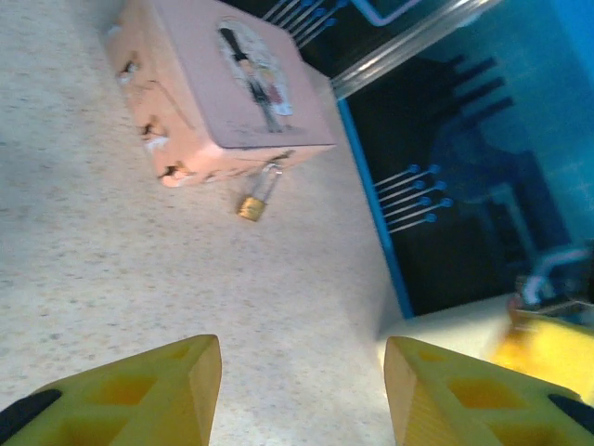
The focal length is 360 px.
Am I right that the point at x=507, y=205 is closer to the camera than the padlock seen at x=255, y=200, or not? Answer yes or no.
No
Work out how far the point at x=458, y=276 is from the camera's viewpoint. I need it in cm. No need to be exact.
70 centimetres
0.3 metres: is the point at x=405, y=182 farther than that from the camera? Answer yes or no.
Yes
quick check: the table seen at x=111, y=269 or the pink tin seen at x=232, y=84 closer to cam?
The table
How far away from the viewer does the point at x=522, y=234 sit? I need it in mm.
636 millimetres
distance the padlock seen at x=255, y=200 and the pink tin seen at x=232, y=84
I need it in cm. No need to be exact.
13 centimetres
